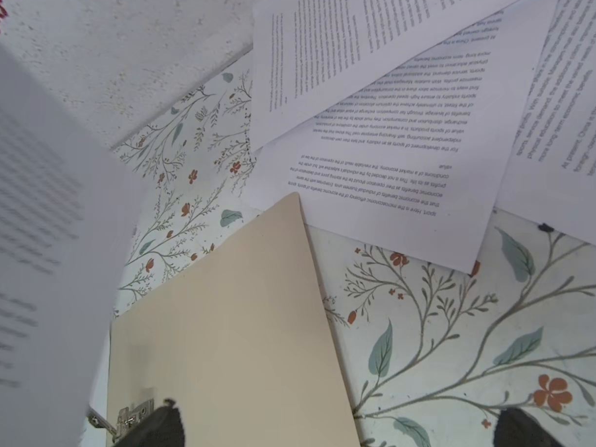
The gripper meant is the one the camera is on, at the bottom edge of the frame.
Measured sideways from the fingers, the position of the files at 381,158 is 1.4 inches right.
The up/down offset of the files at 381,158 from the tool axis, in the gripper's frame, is 1.0 inches up.
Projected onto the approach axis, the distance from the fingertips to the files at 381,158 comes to 7.5 inches.
